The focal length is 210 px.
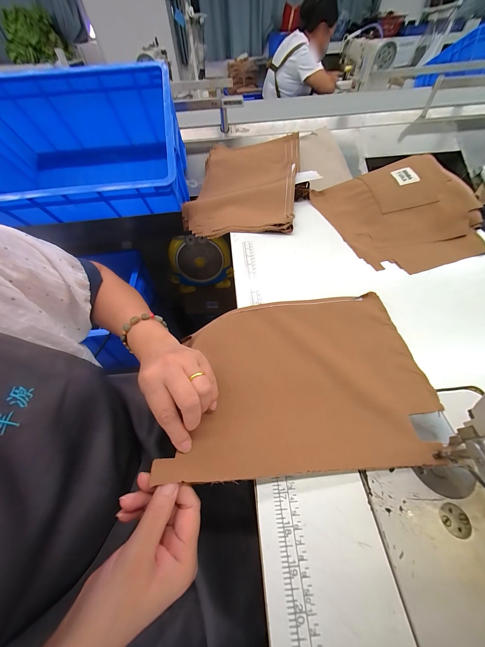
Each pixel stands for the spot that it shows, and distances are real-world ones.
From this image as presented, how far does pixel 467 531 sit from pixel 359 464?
0.329 feet

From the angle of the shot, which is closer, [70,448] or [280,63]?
[70,448]

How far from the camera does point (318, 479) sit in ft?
0.72

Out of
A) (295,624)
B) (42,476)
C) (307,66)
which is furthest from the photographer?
(307,66)

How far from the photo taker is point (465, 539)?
0.19 m

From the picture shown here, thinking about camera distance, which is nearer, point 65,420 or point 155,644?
point 65,420

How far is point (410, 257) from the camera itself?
1.326ft

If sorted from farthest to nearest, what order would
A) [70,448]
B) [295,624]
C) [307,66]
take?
[307,66], [70,448], [295,624]

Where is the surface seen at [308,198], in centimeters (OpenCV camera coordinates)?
(17.3, -32.5, 54.8)

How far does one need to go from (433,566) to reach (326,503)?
9.2 centimetres

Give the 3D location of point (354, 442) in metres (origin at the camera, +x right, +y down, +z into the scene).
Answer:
(0.124, 0.132, 0.233)

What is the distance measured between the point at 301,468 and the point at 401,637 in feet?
0.41

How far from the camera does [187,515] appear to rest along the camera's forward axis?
0.633 feet

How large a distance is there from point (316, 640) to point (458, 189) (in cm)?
73.3

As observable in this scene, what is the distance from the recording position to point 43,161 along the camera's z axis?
2.250 feet

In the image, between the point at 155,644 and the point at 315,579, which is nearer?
the point at 315,579

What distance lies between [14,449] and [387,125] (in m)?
1.22

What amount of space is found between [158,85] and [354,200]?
1.885 feet

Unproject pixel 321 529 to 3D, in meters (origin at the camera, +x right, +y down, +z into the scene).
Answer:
(0.075, 0.196, 0.199)

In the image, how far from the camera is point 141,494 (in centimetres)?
20.3

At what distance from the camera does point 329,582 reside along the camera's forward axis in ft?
0.59

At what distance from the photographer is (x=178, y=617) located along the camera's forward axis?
27.4cm

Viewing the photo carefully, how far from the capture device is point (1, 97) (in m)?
0.54
